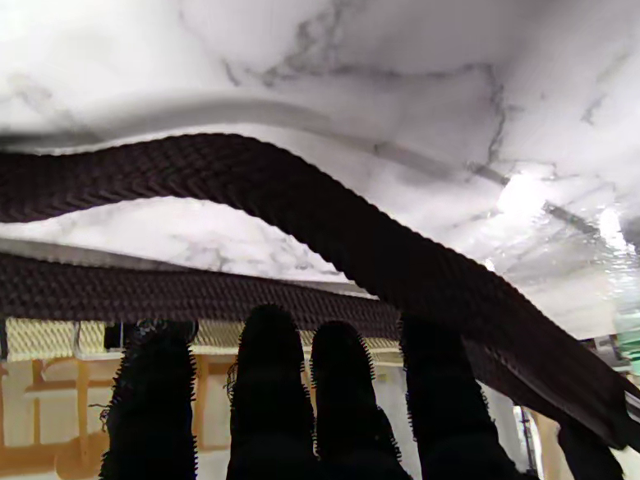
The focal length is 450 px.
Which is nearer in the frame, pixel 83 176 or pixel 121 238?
pixel 83 176

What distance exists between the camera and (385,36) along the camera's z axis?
0.381 ft

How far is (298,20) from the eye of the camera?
0.11 m

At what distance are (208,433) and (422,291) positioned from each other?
2.229 feet

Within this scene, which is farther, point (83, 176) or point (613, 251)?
point (613, 251)

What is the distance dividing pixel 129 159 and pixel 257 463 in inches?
3.89

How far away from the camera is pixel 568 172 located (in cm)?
18.5

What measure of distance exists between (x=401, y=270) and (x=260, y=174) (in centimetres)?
4.8

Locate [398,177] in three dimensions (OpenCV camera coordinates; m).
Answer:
(0.033, -0.026, 0.184)

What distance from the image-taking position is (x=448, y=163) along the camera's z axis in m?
0.18

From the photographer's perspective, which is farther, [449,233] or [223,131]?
[449,233]

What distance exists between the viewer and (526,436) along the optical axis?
1.98 metres

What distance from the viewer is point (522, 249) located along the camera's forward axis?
27.4 cm

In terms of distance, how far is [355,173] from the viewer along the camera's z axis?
179 mm

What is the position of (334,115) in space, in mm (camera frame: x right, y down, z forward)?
(5, -40, 145)

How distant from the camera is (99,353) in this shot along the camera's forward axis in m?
0.30

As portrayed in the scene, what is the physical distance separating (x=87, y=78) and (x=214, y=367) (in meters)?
0.69

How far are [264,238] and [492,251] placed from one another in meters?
0.14

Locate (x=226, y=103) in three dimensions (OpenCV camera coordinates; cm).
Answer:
(-2.7, -4.0, 13.9)

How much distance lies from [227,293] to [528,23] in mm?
193

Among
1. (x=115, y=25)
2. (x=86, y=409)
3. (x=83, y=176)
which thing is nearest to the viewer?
(x=115, y=25)

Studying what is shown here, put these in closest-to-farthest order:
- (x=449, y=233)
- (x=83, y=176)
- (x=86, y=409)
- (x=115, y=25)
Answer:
(x=115, y=25)
(x=83, y=176)
(x=449, y=233)
(x=86, y=409)

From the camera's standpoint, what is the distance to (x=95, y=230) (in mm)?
217
